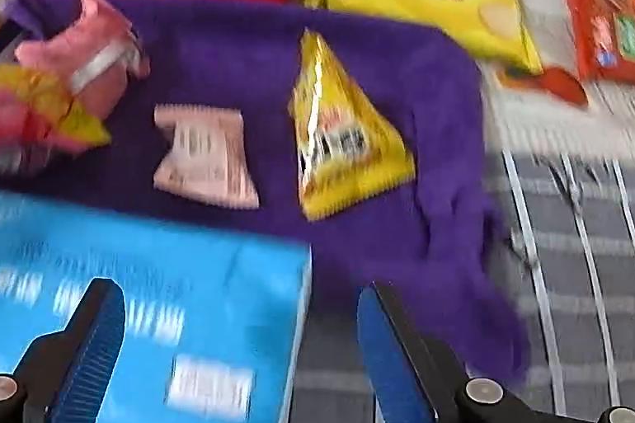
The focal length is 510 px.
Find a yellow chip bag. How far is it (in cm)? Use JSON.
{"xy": [352, 152], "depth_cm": 25.5}
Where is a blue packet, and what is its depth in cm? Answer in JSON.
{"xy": [214, 301], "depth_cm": 17.2}
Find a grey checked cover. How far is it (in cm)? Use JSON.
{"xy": [618, 260], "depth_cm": 23.0}
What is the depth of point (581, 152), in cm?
28.8
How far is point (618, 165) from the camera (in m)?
0.273
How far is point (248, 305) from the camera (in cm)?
17.1
